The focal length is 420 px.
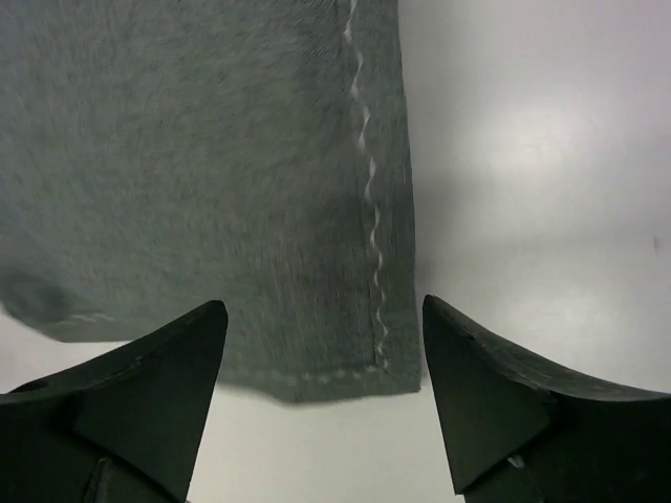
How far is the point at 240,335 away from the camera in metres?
0.271

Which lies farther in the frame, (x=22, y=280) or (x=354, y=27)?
(x=22, y=280)

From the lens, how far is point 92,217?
271mm

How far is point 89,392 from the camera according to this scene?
0.225 ft

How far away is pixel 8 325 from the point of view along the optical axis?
0.349 metres

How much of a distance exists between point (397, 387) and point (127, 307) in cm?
19.5

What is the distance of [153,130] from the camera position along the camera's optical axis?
24.3cm

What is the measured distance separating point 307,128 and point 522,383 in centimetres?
18.0

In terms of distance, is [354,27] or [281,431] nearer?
[354,27]

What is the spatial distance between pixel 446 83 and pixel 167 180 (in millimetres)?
173

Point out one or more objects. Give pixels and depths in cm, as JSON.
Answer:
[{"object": "napkin", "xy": [210, 157], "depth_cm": 24.0}]

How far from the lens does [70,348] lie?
333mm

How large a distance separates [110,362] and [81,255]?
0.235 meters

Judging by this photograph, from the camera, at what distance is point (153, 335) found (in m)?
0.104

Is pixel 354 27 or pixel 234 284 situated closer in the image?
pixel 354 27

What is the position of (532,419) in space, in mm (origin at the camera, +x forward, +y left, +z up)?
(66, -31, -27)

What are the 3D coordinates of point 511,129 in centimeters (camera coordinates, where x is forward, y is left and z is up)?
(22.4, -9.5, 6.7)

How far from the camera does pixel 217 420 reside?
0.302 m
